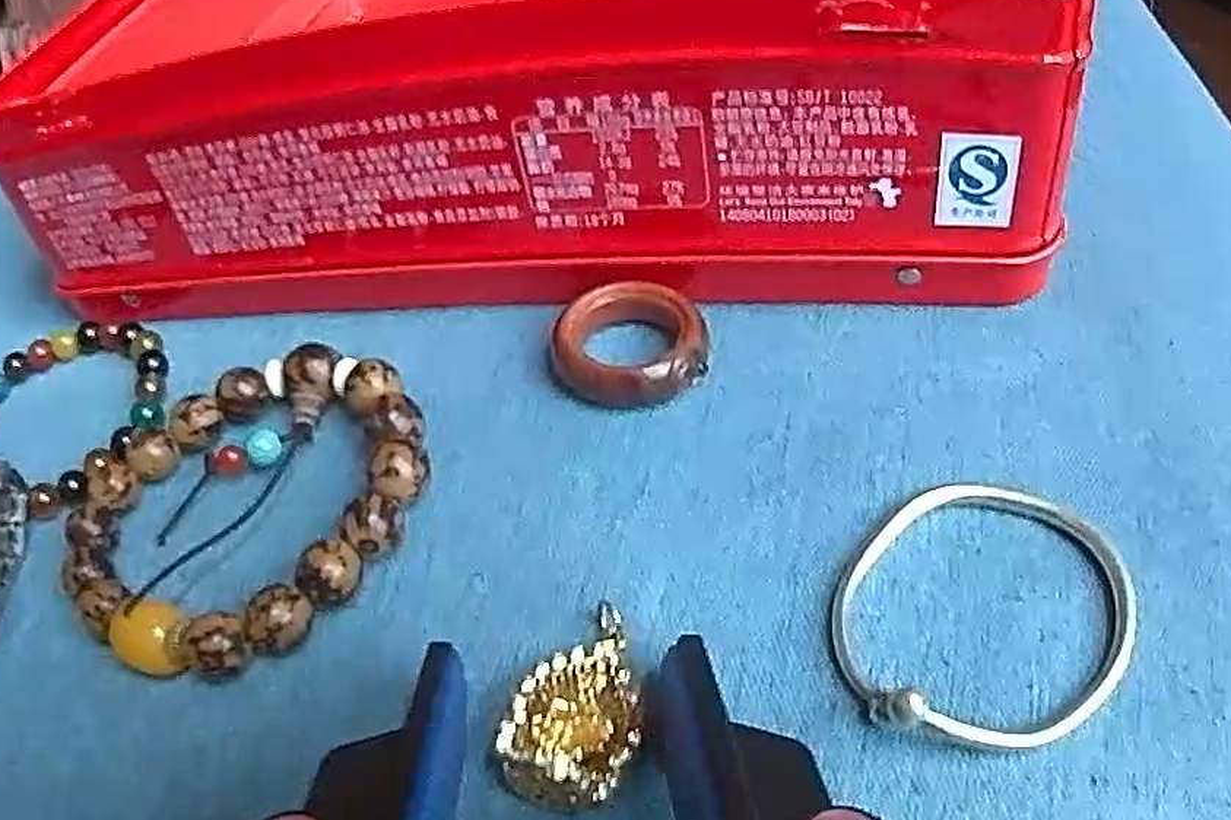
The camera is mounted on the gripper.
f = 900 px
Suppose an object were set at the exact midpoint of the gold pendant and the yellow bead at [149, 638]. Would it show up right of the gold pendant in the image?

no

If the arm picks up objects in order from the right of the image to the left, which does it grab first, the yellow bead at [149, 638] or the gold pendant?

the gold pendant

